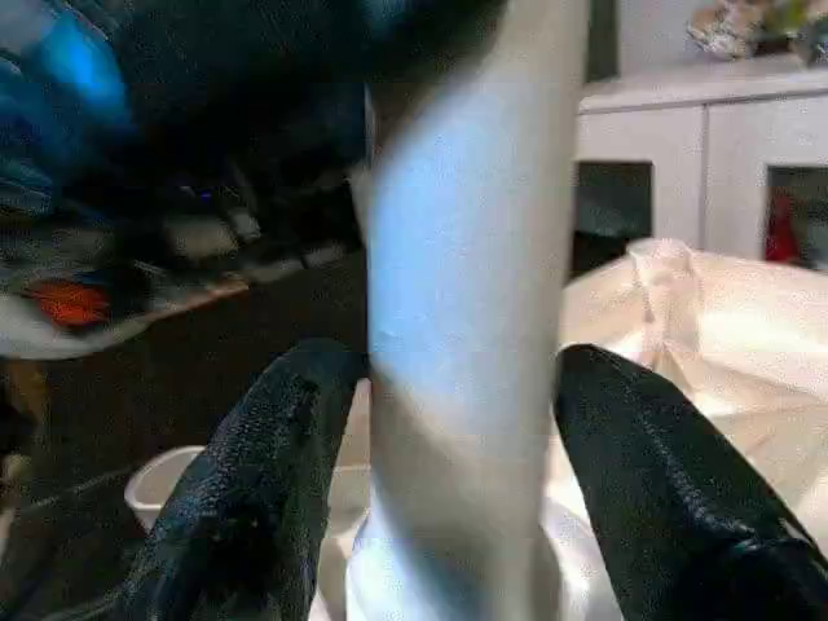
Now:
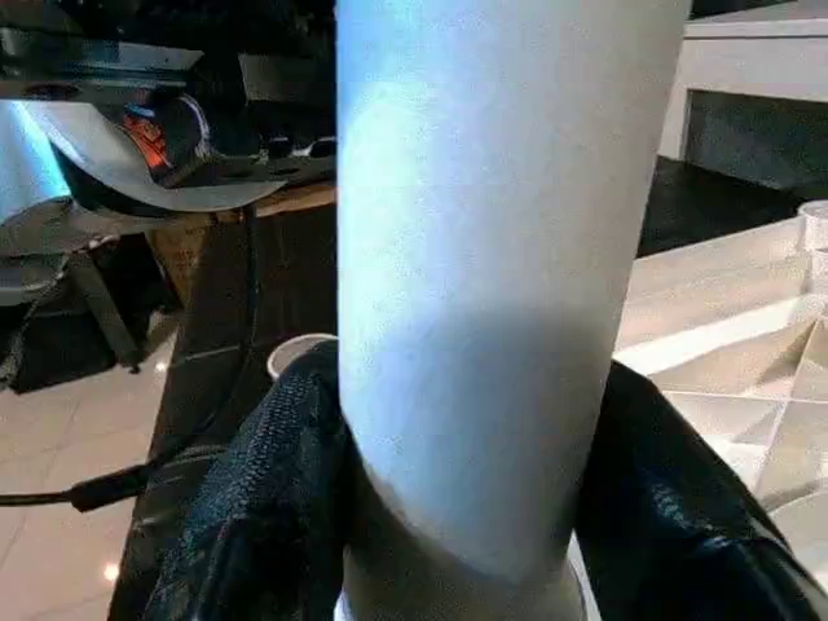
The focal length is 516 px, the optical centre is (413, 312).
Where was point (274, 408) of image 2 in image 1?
on the gripper
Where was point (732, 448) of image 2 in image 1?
hidden
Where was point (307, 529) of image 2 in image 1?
on the gripper
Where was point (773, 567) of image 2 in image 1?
on the gripper
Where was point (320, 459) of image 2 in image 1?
on the gripper
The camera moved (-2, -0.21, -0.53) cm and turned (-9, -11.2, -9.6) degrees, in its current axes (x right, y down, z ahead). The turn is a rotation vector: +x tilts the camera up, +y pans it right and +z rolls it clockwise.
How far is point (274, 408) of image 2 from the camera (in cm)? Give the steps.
In image 1: it moves with the camera, so can't triangulate
Estimated depth ≈ 7.9 cm
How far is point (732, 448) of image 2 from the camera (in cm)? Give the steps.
In image 1: hidden, so can't triangulate
Estimated depth ≈ 26.9 cm
